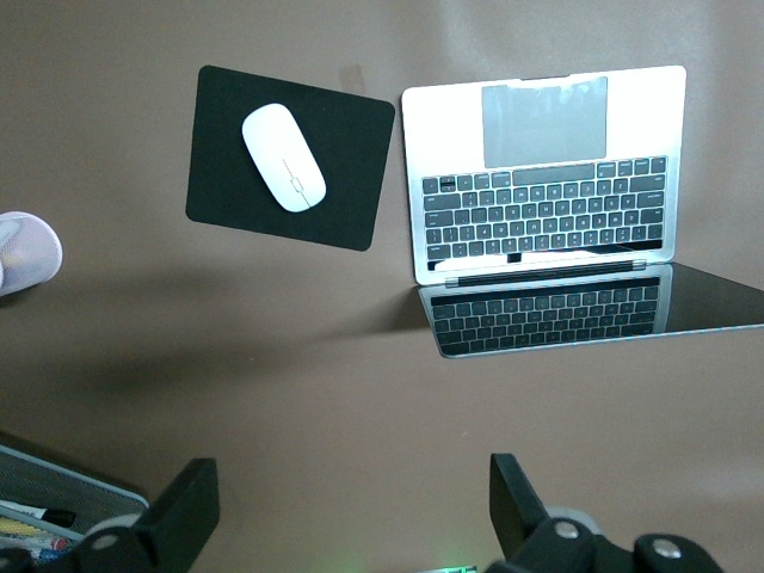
Q: Depth to the laptop at <542, 167>, please.
1) 50.0 centimeters 2) 75.4 centimeters
A: 1
Q: left/right distance from the fingertips to the laptop at <542, 167>
1) 18.0 centimeters left 2) 18.0 centimeters right
A: 2
